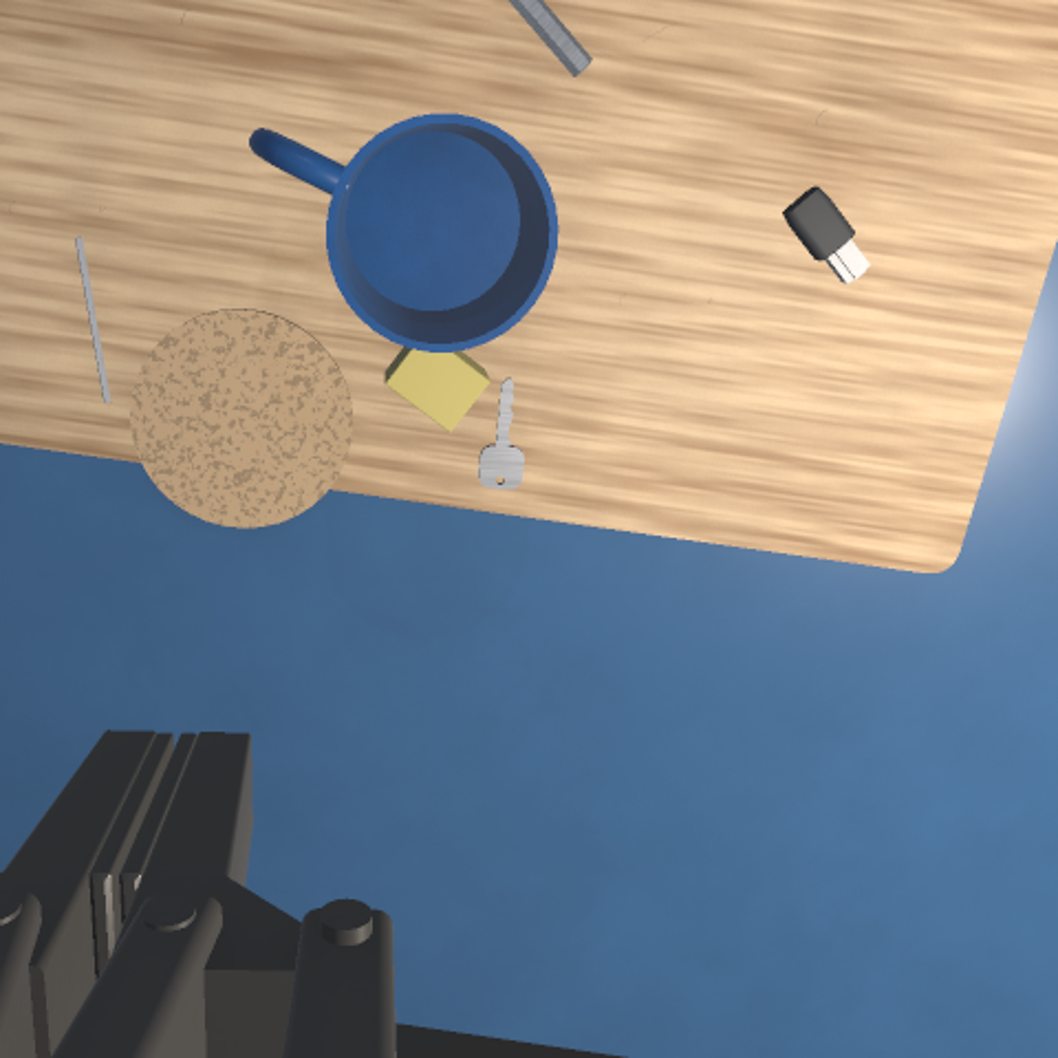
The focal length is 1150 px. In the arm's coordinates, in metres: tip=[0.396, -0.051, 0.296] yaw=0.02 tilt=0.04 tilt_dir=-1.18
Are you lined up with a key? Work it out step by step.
Key: at (503, 450)
Spot straight below the gripper: (332, 338)
Offset right in the picture ~ 0.076 m
Offset up in the picture ~ -0.048 m
Picture right, in the arm's axes = (cos(yaw), sin(yaw)) = (cos(0.02), sin(0.02)) = (1.000, 0.020)
Picture up, in the arm's axes = (-sin(yaw), cos(yaw)) = (-0.020, 1.000)
Move = offset right * picture right + offset up * picture up = 0.076 * (1.000, 0.020) + (-0.048) * (-0.020, 1.000) = (0.077, -0.046) m
Target = tip + move = (0.396, -0.051) + (0.077, -0.046) = (0.473, -0.097) m
Length of the move = sqrt(0.077**2 + (-0.046)**2) = 0.090 m
Lined up (within 0.02 m)? 0.090 >= 0.02, so no
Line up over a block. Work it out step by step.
Block: at (437, 382)
Spot straight below the gripper: (332, 338)
Offset right in the picture ~ 0.045 m
Offset up in the picture ~ -0.012 m
Picture right, in the arm's axes = (cos(yaw), sin(yaw)) = (cos(0.02), sin(0.02)) = (1.000, 0.020)
Picture up, in the arm's axes = (-sin(yaw), cos(yaw)) = (-0.020, 1.000)
Move = offset right * picture right + offset up * picture up = 0.045 * (1.000, 0.020) + (-0.012) * (-0.020, 1.000) = (0.045, -0.011) m
Target = tip + move = (0.396, -0.051) + (0.045, -0.011) = (0.441, -0.062) m
Length of the move = sqrt(0.045**2 + (-0.011)**2) = 0.046 m
Lined up already (within 0.02 m)? 0.046 >= 0.02, so no
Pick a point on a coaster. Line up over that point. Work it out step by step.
Coaster: at (241, 417)
Spot straight below the gripper: (332, 338)
Offset right in the picture ~ -0.040 m
Offset up in the picture ~ -0.034 m
Picture right, in the arm's axes = (cos(yaw), sin(yaw)) = (cos(0.02), sin(0.02)) = (1.000, 0.020)
Picture up, in the arm's axes = (-sin(yaw), cos(yaw)) = (-0.020, 1.000)
Move = offset right * picture right + offset up * picture up = -0.040 * (1.000, 0.020) + (-0.034) * (-0.020, 1.000) = (-0.039, -0.035) m
Target = tip + move = (0.396, -0.051) + (-0.039, -0.035) = (0.357, -0.086) m
Length of the move = sqrt((-0.039)**2 + (-0.035)**2) = 0.052 m
Lined up already (within 0.02 m)? 0.052 >= 0.02, so no
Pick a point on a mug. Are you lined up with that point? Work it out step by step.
Mug: at (433, 228)
Spot straight below the gripper: (332, 338)
Offset right in the picture ~ 0.042 m
Offset up in the picture ~ 0.047 m
Picture right, in the arm's axes = (cos(yaw), sin(yaw)) = (cos(0.02), sin(0.02)) = (1.000, 0.020)
Picture up, in the arm's axes = (-sin(yaw), cos(yaw)) = (-0.020, 1.000)
Move = offset right * picture right + offset up * picture up = 0.042 * (1.000, 0.020) + 0.047 * (-0.020, 1.000) = (0.041, 0.048) m
Target = tip + move = (0.396, -0.051) + (0.041, 0.048) = (0.437, -0.003) m
Length of the move = sqrt(0.041**2 + 0.048**2) = 0.063 m
Lined up (within 0.02 m)? 0.063 >= 0.02, so no
